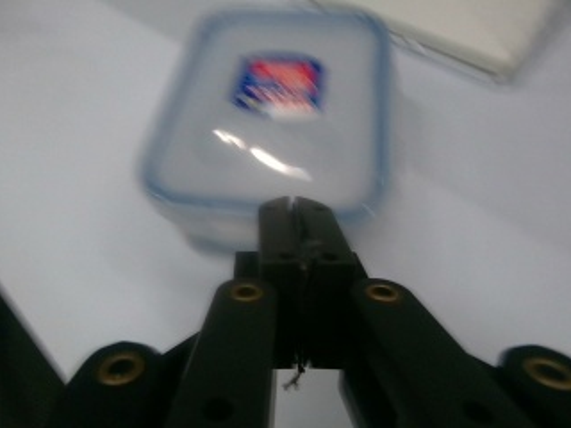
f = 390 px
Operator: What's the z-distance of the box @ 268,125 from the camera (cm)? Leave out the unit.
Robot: 14.5
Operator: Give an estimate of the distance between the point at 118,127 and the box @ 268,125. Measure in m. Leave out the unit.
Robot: 0.114
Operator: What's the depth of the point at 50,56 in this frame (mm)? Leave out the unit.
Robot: 250
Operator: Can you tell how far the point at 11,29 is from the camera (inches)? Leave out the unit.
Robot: 10.5
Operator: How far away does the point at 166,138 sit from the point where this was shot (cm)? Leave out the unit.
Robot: 14.4
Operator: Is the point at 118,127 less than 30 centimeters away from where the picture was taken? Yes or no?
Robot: yes
